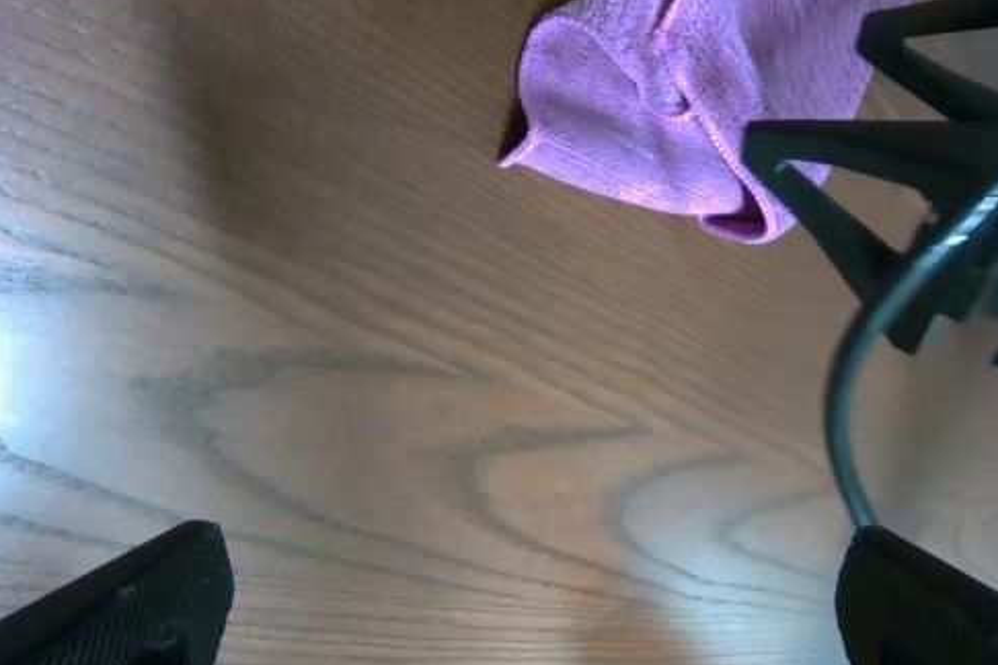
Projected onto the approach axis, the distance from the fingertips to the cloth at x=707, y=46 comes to 9 inches.
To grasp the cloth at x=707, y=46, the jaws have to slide right.
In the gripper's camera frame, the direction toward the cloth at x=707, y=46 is up.
